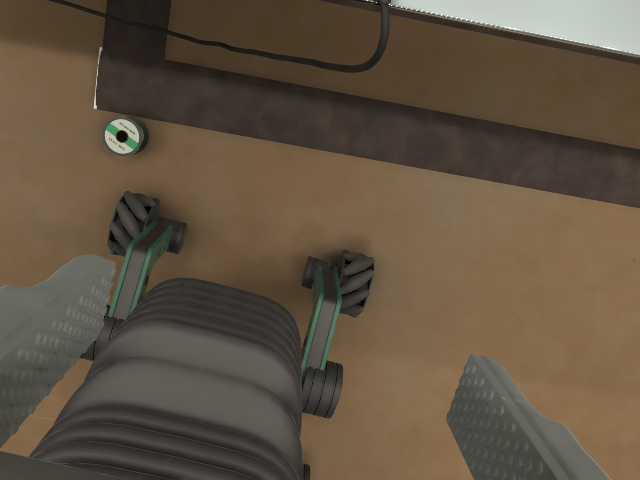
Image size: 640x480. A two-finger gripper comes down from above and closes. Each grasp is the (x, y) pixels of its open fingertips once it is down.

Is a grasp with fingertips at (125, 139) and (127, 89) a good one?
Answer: No

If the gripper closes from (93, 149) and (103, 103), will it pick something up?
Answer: No

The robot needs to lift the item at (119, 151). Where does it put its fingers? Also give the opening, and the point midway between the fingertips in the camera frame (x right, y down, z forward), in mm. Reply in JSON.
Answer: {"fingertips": [[120, 110], [132, 160]], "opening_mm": 90, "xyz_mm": [-352, -190, 1076]}

